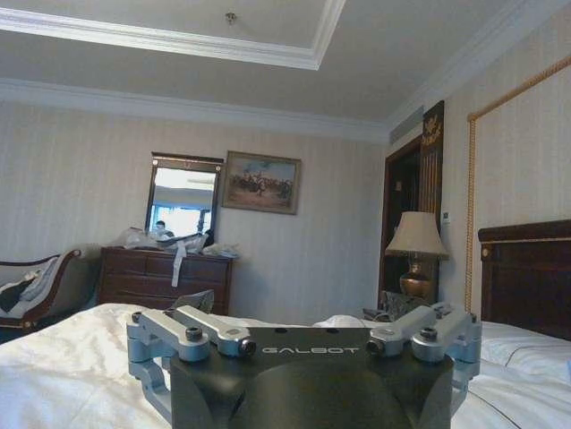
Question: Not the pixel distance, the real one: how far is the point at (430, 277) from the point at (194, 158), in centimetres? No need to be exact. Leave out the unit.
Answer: 254

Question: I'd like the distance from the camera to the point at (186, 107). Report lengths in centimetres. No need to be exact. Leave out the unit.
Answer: 380

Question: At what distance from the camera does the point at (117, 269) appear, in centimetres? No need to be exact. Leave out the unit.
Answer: 308

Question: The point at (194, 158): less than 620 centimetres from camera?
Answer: yep

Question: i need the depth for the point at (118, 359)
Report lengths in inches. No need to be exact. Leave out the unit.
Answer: 37

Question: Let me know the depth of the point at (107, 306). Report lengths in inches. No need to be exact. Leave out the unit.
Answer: 63

